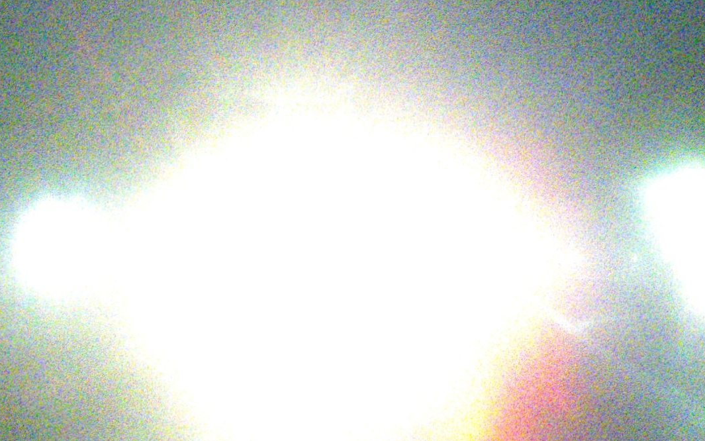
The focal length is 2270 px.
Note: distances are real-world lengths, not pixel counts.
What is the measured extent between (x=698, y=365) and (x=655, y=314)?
5.03 feet

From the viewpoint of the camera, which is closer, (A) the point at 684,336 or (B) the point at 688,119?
(A) the point at 684,336

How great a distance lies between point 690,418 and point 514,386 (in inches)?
1131

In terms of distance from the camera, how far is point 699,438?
52.4 meters

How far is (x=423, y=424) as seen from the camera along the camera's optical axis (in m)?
24.4

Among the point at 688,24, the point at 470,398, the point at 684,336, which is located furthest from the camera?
the point at 688,24

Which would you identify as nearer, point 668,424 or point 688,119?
point 668,424

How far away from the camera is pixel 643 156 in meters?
66.2

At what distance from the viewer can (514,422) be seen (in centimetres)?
2436

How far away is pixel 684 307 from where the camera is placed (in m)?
52.6

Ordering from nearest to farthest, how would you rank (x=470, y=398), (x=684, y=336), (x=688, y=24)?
(x=470, y=398) < (x=684, y=336) < (x=688, y=24)

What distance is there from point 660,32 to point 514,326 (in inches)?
1340

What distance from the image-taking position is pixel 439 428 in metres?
24.3

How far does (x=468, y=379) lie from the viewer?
80.2 feet

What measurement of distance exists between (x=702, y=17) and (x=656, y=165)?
9422 mm

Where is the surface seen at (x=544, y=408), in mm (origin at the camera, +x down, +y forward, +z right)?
(2001, 24248, 2056)

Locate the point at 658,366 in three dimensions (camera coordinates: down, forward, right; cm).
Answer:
(371, 5762, 782)

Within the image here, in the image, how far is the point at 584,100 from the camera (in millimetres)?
66413

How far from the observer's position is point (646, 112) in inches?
2603

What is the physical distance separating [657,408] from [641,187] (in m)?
10.4

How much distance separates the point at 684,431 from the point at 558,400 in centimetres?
3397

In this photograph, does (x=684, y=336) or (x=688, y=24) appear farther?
(x=688, y=24)

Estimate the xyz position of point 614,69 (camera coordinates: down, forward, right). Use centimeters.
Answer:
(-380, 5752, 667)
